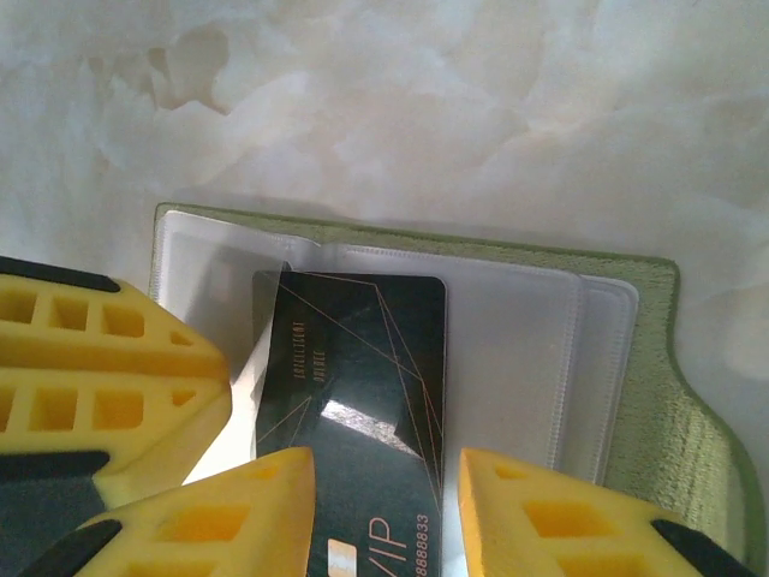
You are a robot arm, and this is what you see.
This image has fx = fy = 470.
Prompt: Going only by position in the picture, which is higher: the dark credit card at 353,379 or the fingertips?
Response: The dark credit card at 353,379 is higher in the picture.

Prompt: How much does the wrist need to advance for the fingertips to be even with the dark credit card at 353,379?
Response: About 2.9 cm, forward only.

